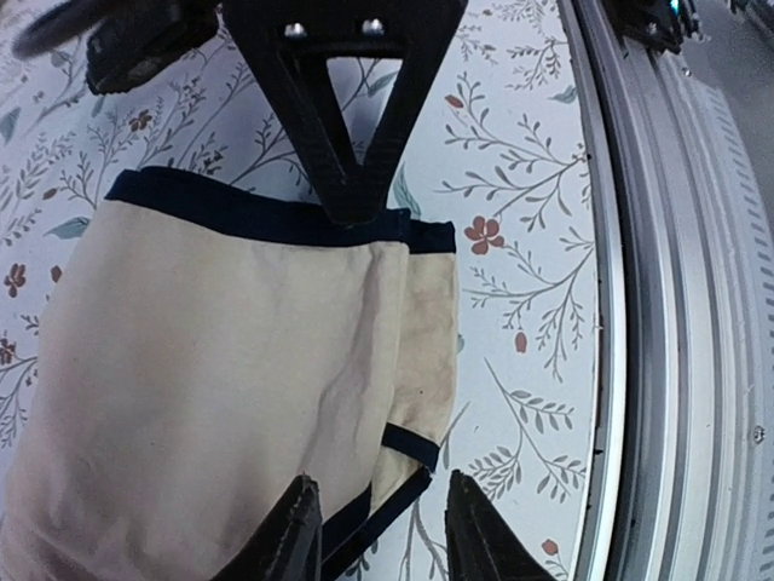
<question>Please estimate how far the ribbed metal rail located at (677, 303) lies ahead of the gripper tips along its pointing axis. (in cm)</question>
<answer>9.4cm</answer>
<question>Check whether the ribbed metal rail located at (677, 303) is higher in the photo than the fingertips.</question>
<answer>yes</answer>
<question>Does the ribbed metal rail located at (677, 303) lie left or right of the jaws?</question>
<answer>right</answer>
